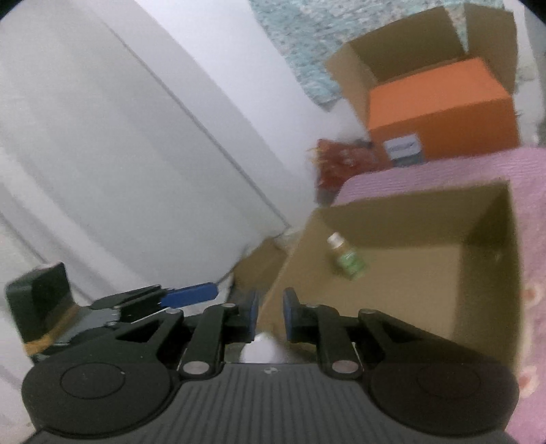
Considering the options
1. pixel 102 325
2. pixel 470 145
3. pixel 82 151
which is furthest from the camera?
pixel 82 151

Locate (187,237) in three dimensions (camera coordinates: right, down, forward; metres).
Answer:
(-0.397, 0.030, 1.163)

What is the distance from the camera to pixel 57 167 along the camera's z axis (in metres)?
0.738

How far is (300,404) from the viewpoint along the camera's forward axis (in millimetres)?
44

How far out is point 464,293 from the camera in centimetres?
24.4

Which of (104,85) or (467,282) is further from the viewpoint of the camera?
(104,85)

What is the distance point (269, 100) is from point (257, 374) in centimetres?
118.1

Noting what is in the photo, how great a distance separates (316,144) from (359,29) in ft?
2.163

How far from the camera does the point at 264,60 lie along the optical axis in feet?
3.457

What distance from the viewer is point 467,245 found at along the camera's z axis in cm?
27.5

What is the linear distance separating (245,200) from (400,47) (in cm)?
104.2

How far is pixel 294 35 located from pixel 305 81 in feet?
0.914

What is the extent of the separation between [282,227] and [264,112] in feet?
2.227

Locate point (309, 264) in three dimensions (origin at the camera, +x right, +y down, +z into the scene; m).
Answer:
(0.058, 0.050, 0.382)

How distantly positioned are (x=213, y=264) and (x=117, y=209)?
552 millimetres

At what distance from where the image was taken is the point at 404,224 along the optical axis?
32.0cm

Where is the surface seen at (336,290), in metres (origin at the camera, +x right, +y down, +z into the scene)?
(0.106, 0.095, 0.392)

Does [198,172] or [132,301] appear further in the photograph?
[198,172]

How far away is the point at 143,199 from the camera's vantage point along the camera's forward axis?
3.333ft

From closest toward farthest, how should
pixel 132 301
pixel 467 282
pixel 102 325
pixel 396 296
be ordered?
pixel 102 325
pixel 132 301
pixel 467 282
pixel 396 296

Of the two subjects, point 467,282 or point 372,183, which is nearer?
point 467,282

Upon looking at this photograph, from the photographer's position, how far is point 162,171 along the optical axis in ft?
3.479

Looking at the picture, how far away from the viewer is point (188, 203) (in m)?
1.155
